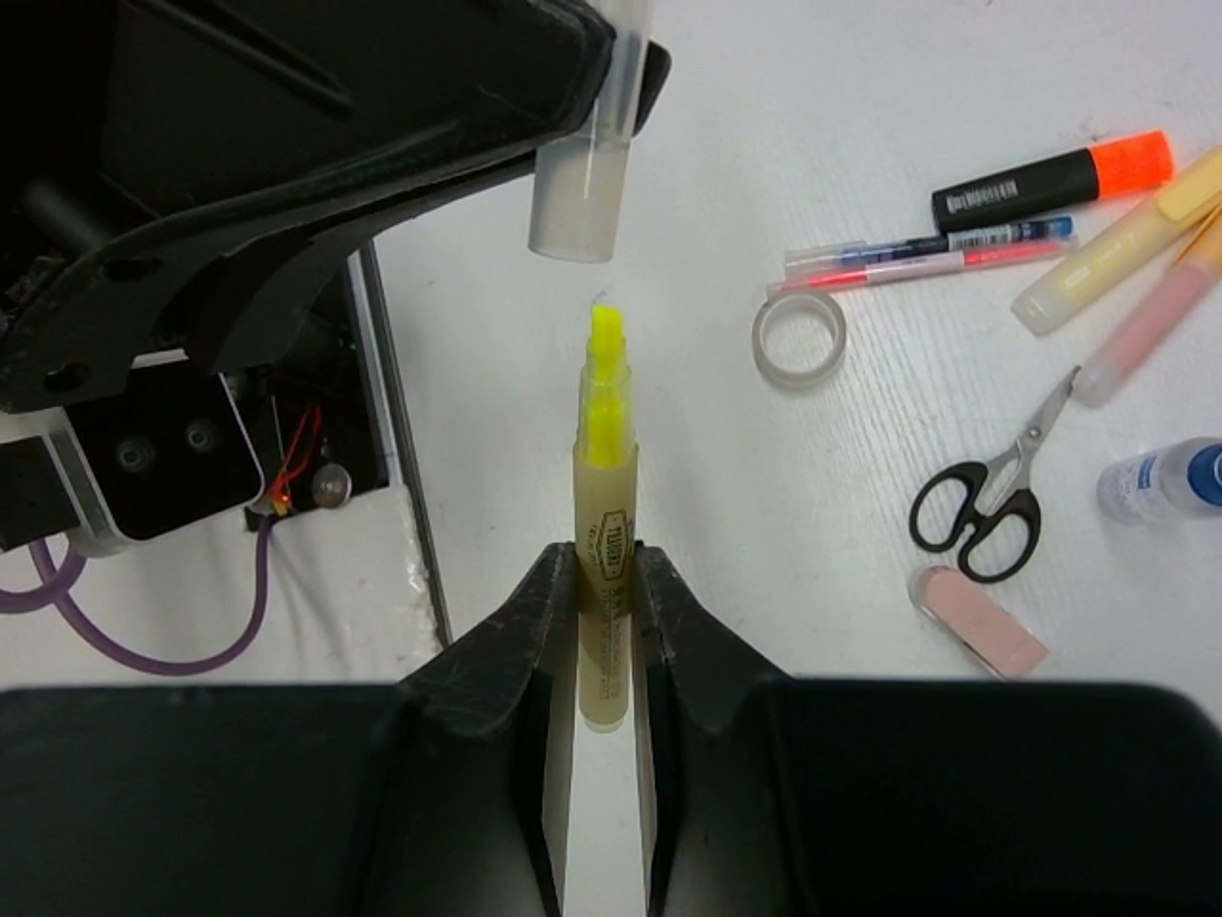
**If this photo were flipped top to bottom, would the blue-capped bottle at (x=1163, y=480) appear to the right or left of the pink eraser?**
right

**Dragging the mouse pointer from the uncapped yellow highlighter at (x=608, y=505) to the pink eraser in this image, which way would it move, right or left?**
right

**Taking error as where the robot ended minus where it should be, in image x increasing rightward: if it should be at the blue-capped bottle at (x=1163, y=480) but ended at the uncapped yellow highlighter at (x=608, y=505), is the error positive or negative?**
negative

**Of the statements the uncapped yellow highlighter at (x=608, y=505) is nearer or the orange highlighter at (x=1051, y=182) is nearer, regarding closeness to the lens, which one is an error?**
the orange highlighter is nearer

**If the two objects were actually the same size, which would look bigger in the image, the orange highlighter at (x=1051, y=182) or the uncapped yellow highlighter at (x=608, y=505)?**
the uncapped yellow highlighter

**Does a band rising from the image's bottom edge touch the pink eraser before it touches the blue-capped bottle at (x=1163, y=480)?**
yes

